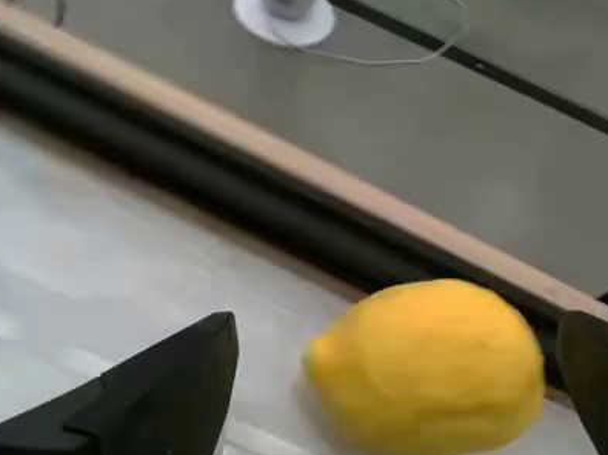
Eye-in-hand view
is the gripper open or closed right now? the gripper is open, with its fingers spread apart.
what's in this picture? a yellow lemon sits on a pale surface between dark gripper fingers, with a wood-coloured edge and a grey area behind it.
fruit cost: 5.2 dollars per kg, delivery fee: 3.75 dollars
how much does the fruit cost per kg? the fruit costs 5.2 dollars per kg.
When you look at this picture and think about how far things are from the camera, which would you say is nearer, the point at column 90, row 411 or the yellow lemon at pixel column 427, row 366? the point at column 90, row 411
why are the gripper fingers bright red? they aren't red, they're black.
Let me know the depth of the point at column 267, row 195. around 0.18 m
Estimate depth: the point at column 457, row 6. around 1.79 m
Estimate depth: the point at column 476, row 116. around 1.50 m
